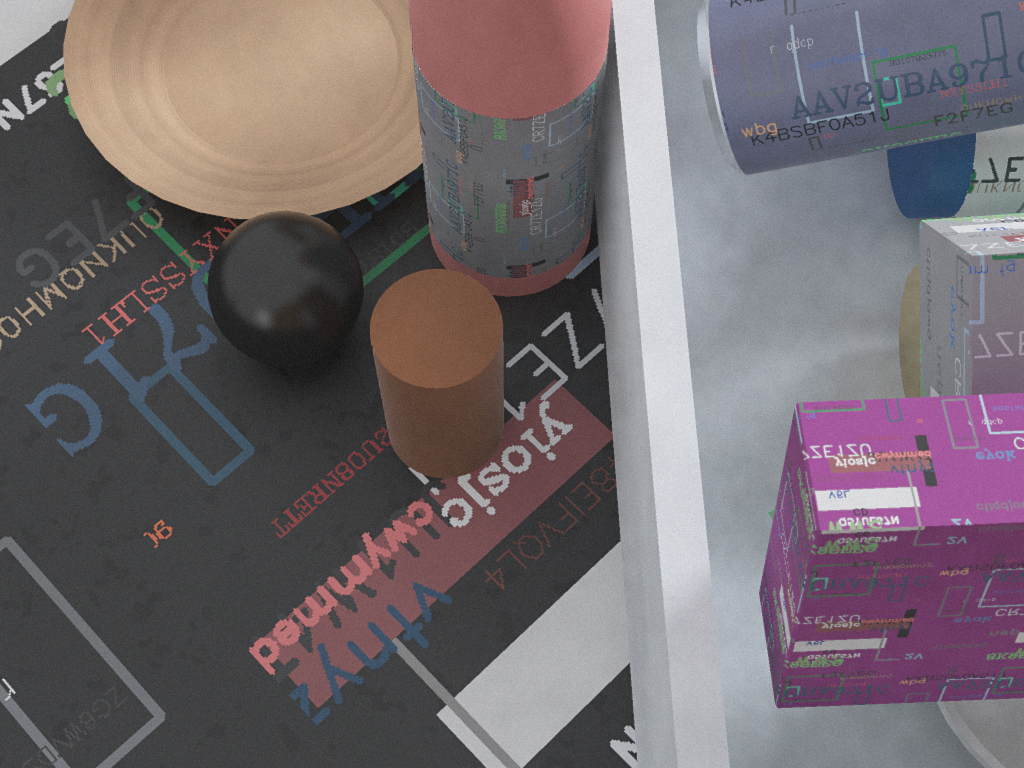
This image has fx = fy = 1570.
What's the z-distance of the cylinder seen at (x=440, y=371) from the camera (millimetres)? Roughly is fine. By my estimate, the cylinder seen at (x=440, y=371) is 504 mm from the camera.
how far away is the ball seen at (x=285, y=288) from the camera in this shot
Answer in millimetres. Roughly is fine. The ball seen at (x=285, y=288) sits 547 mm from the camera.
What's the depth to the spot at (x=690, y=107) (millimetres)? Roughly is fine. The spot at (x=690, y=107) lies at roughly 638 mm from the camera.
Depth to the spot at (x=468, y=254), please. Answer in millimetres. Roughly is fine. The distance between the camera and the spot at (x=468, y=254) comes out to 584 mm.
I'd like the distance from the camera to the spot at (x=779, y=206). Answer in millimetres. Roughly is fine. The depth at the spot at (x=779, y=206) is 619 mm.
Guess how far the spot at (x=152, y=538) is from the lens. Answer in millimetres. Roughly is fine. Relative to the camera, the spot at (x=152, y=538) sits at a depth of 566 mm.
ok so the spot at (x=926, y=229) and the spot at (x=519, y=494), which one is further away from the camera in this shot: Of the two, the spot at (x=926, y=229) and the spot at (x=519, y=494), the farther is the spot at (x=519, y=494).
